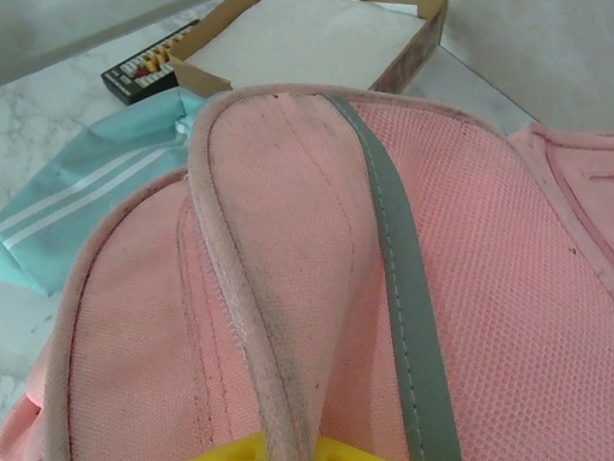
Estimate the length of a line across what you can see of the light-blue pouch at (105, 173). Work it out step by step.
Physical span ≈ 23.0 cm
Opposite edges: (1, 278), (187, 91)
Span in the image = √((187 - 1)² + (278 - 91)²) = 264 px
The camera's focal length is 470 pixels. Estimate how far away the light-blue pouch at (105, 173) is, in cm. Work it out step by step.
Distance from the camera = focal length × physical span / span in the image = 470 × 23.0 / 264 = 40.9 cm
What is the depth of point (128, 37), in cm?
61.2
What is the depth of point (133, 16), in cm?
67.5
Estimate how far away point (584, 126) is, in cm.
41.5
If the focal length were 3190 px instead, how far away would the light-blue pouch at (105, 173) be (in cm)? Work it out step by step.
Distance from the camera = focal length × physical span / span in the image = 3190 × 23.0 / 264 = 277.9 cm
